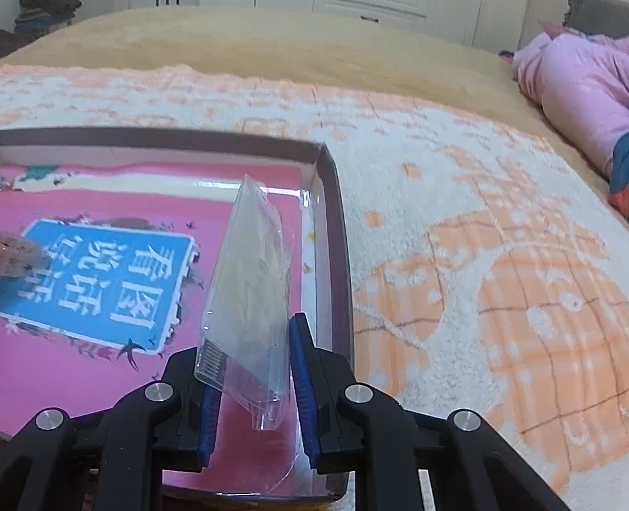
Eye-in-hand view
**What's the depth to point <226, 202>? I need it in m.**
That's 0.25 meters.

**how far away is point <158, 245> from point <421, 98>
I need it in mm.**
It's about 480 millimeters.

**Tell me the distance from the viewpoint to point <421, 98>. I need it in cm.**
52 centimeters from the camera.

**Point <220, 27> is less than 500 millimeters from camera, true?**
No

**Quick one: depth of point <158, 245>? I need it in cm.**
Approximately 20 centimeters.

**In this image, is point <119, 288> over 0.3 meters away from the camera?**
No

